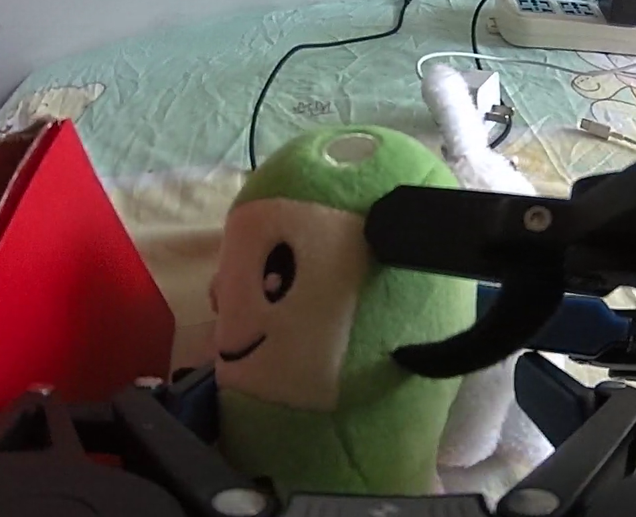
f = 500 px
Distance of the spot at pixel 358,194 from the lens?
11.0 cm
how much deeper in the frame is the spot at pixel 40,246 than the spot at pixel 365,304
3.5 cm
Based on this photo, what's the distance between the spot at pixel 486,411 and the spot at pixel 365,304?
8.0 cm
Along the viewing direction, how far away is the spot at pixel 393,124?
33.8 cm
